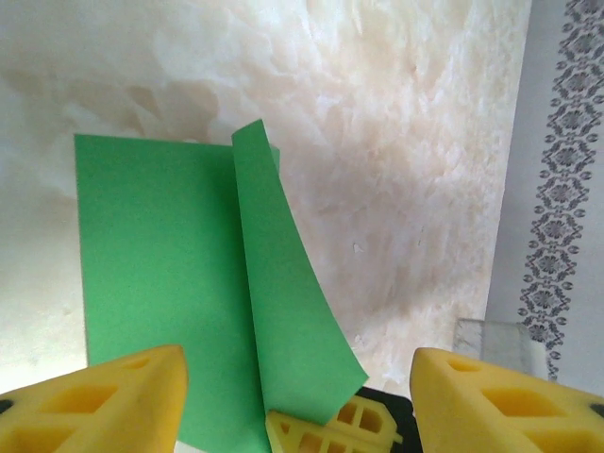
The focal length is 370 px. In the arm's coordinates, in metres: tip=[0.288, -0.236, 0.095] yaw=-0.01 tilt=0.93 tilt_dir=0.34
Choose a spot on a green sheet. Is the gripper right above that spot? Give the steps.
Green sheet: pixel (151, 284)
Going straight down, the gripper lands at: (136, 294)
Offset right in the image ≈ 0.007 m
Offset up in the image ≈ 0.003 m
Image right, in the arm's axes = (cos(yaw), sin(yaw)) = (cos(-0.01), sin(-0.01)) = (1.000, -0.010)
Image up, in the arm's axes = (-sin(yaw), cos(yaw)) = (0.010, 1.000)
Move = offset right × image right + offset up × image up = 0.007 × (1.000, -0.010) + 0.003 × (0.010, 1.000) = (0.007, 0.003) m
New position = tip + move = (0.288, -0.236) + (0.007, 0.003) = (0.295, -0.233) m
Length of the move = √(0.007² + 0.003²) = 0.008 m
Lined up (within 0.02 m)? 0.008 < 0.02, so yes
